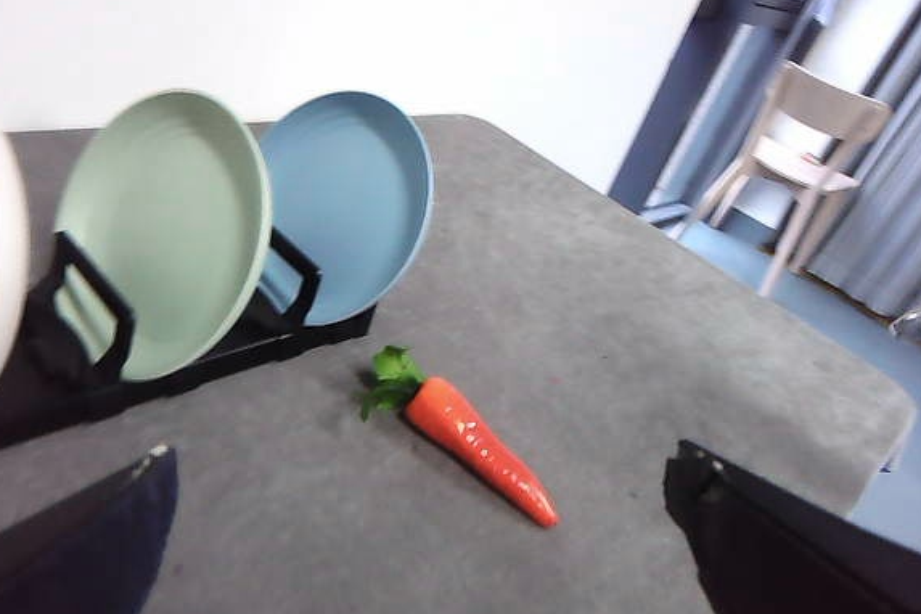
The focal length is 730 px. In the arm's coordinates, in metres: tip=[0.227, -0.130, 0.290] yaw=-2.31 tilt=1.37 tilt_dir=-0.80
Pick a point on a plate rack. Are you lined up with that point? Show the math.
Plate rack: at (190, 367)
Going straight down, the gripper lands: below the image
Error right in the image ≈ -0.105 m
Error up in the image ≈ 0.325 m
Image right, in the arm's axes = (cos(yaw), sin(yaw)) = (cos(-2.31), sin(-2.31)) = (-0.674, -0.739)
Image up, in the arm's axes = (-sin(yaw), cos(yaw)) = (0.739, -0.674)
Move = error right * image right + error up * image up = -0.105 * (-0.674, -0.739) + 0.325 * (0.739, -0.674) = (0.311, -0.141) m
New position = tip + move = (0.227, -0.130) + (0.311, -0.141) = (0.538, -0.271) m
Length of the move = sqrt(0.311^2 + (-0.141)^2) = 0.341 m
Lined up (within 0.02 m)? 0.341 >= 0.02, so no
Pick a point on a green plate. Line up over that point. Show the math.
Green plate: at (166, 229)
Going straight down, the gripper lands: below the image
Error right in the image ≈ -0.144 m
Error up in the image ≈ 0.382 m
Image right, in the arm's axes = (cos(yaw), sin(yaw)) = (cos(-2.31), sin(-2.31)) = (-0.674, -0.739)
Image up, in the arm's axes = (-sin(yaw), cos(yaw)) = (0.739, -0.674)
Move = error right * image right + error up * image up = -0.144 * (-0.674, -0.739) + 0.382 * (0.739, -0.674) = (0.379, -0.151) m
New position = tip + move = (0.227, -0.130) + (0.379, -0.151) = (0.606, -0.281) m
Length of the move = sqrt(0.379^2 + (-0.151)^2) = 0.408 m
Lined up to begin with (within 0.02 m)? 0.408 >= 0.02, so no
